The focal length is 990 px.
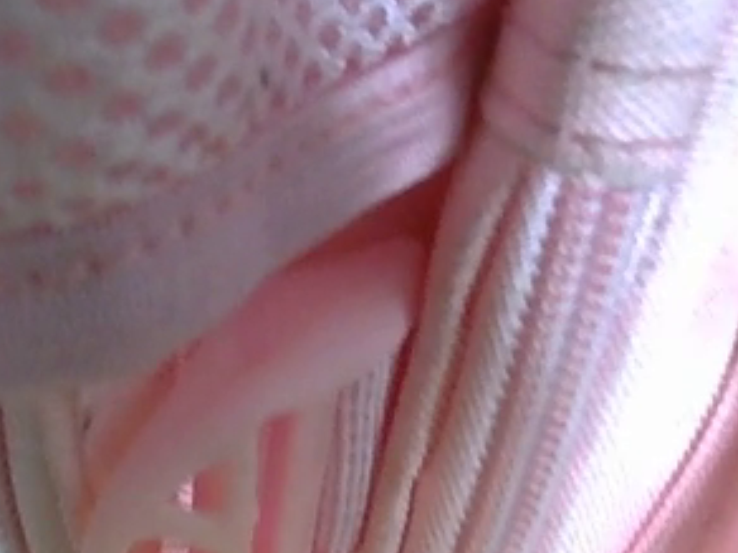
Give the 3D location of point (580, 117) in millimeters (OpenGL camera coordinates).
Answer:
(15, 12, -76)

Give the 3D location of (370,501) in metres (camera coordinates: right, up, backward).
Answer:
(0.000, -0.022, -0.098)

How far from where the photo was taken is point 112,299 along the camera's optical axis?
6.2 centimetres

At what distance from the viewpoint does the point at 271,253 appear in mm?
70

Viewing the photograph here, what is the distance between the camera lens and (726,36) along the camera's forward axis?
0.249 feet

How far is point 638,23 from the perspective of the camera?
0.240 ft

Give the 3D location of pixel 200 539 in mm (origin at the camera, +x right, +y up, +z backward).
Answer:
(-15, -23, -85)

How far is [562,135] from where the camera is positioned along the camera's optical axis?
7.7 cm

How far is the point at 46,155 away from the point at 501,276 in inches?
1.63

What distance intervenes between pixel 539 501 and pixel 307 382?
28 mm

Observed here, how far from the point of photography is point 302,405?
84 millimetres

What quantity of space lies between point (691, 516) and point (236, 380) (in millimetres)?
69

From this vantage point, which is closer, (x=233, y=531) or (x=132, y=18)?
(x=132, y=18)

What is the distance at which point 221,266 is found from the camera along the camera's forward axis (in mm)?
66

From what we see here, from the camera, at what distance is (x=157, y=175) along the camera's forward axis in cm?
6.1

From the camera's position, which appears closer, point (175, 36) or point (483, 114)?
point (175, 36)

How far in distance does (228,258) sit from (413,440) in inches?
1.39

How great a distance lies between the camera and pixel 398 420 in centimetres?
9.4

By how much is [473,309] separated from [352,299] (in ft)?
0.035

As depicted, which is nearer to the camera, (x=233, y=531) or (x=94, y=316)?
(x=94, y=316)
